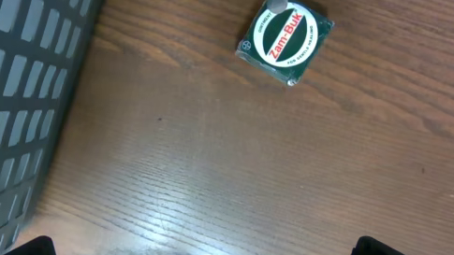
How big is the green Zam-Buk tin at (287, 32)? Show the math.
Real size ≈ 6.3 cm
Edge pixels: (265, 70), (303, 6)
Size in pixels = √((303 − 265)² + (70 − 6)²) = 74 px
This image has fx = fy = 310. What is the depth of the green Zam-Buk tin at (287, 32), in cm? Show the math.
Distance = focal length × real size ÷ size in pixels = 310 × 6.3 ÷ 74 = 26.4 cm
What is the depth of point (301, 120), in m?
0.296
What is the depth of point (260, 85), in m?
0.295
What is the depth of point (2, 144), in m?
0.199
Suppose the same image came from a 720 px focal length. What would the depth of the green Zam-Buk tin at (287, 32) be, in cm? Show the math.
Distance = focal length × real size ÷ size in pixels = 720 × 6.3 ÷ 74 = 61.3 cm
